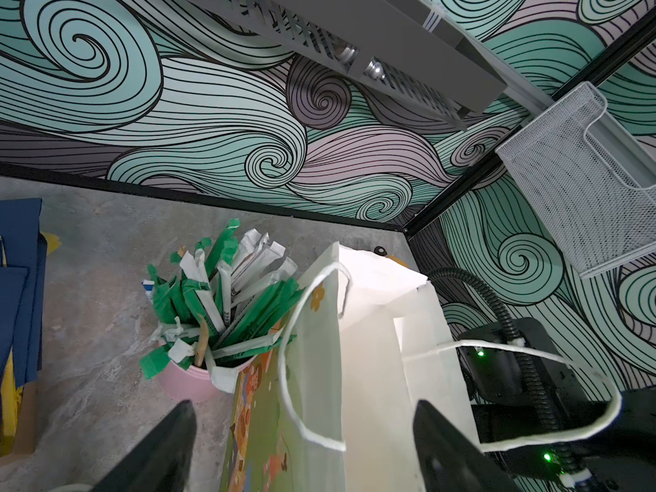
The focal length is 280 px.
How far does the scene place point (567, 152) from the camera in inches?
20.66

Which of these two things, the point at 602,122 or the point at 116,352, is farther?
the point at 602,122

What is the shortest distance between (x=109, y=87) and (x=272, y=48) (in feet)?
0.75

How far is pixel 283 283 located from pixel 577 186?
0.54m

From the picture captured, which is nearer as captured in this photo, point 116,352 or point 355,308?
point 355,308

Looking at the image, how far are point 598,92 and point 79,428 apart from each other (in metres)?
0.85

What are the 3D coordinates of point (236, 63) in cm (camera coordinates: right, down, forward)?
(-13.0, -24.1, 38.5)

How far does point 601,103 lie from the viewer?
0.50m

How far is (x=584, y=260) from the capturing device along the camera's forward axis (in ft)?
1.59

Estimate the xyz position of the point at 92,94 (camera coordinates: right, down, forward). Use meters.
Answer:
(-0.323, -0.194, 0.355)

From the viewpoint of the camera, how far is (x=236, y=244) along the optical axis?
9.41 inches

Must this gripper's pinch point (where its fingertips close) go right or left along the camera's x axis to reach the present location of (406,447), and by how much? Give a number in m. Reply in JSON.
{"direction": "right", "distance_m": 0.079}

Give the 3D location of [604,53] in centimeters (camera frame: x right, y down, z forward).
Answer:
(48.5, -31.8, 54.2)

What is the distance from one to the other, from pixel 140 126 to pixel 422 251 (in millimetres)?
735

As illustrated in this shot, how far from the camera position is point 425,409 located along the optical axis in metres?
0.09

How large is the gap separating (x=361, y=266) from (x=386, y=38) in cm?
19.1

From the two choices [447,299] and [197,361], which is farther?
[447,299]

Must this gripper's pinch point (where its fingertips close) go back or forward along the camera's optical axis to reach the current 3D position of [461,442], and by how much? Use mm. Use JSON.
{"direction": "back", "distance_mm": 19}

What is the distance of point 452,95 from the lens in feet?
1.07

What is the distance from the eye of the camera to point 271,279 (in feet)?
0.81

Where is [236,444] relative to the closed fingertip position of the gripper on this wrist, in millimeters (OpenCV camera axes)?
(-98, 163, 215)

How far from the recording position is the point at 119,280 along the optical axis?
367mm

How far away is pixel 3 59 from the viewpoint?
298 millimetres

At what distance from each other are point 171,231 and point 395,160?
1.579ft

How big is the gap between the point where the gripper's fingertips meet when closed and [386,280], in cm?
19.8

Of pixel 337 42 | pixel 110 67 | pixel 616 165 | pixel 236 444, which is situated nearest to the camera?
pixel 337 42

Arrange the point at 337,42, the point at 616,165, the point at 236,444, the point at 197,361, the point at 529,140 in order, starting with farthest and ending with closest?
the point at 529,140 → the point at 616,165 → the point at 236,444 → the point at 337,42 → the point at 197,361
